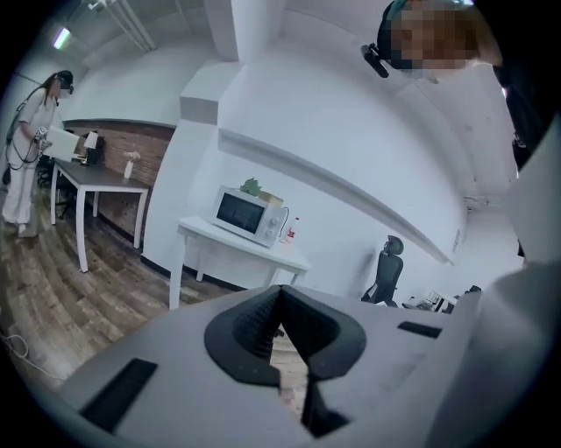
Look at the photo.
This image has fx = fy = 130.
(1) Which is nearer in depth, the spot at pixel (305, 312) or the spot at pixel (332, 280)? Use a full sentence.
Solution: Between the spot at pixel (332, 280) and the spot at pixel (305, 312), the nearer to the camera turns out to be the spot at pixel (305, 312).
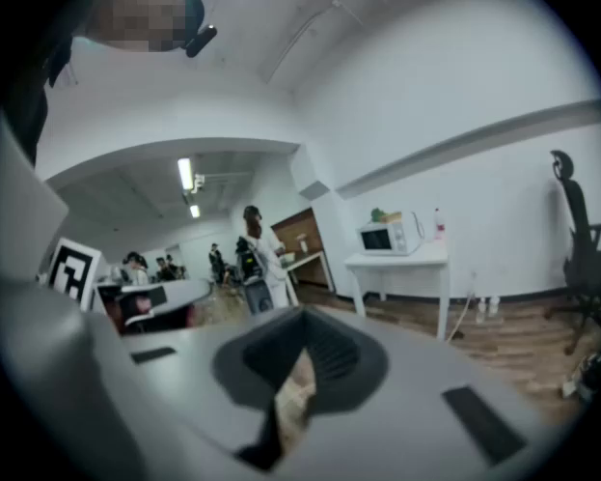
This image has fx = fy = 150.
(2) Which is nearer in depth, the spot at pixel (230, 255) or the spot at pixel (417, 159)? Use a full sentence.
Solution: Between the spot at pixel (417, 159) and the spot at pixel (230, 255), the nearer to the camera turns out to be the spot at pixel (417, 159).
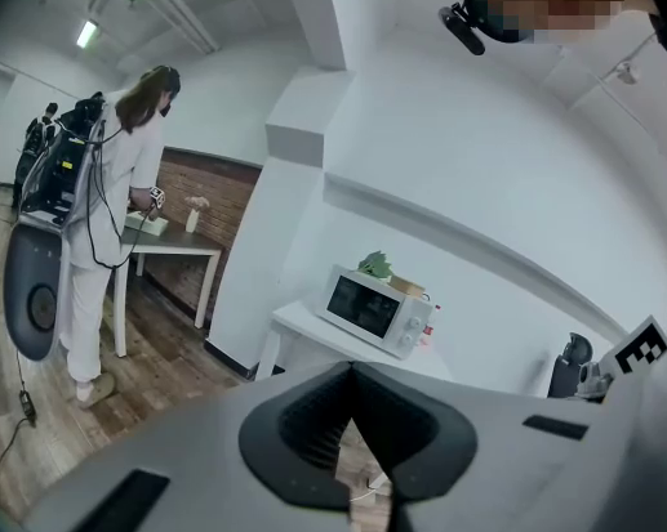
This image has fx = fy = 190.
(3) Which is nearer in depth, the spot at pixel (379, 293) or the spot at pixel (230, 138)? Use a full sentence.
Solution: Between the spot at pixel (230, 138) and the spot at pixel (379, 293), the nearer to the camera turns out to be the spot at pixel (379, 293).
